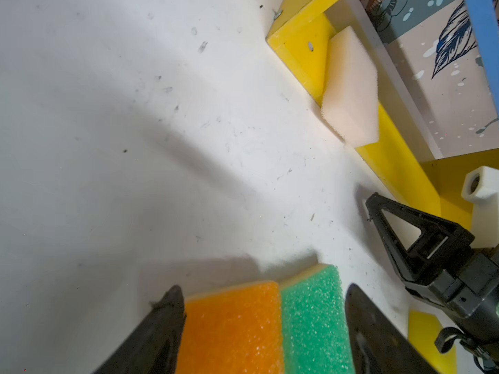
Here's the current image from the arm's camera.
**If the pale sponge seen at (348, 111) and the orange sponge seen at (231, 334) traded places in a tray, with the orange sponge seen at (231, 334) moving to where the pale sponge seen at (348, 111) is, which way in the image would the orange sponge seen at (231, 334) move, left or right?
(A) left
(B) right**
B

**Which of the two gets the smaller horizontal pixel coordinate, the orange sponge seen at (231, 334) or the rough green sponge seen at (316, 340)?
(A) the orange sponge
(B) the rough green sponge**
A

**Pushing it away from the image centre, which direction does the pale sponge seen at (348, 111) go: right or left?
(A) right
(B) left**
A

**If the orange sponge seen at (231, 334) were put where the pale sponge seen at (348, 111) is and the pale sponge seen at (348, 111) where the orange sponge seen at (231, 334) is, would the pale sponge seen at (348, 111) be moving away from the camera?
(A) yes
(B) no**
B

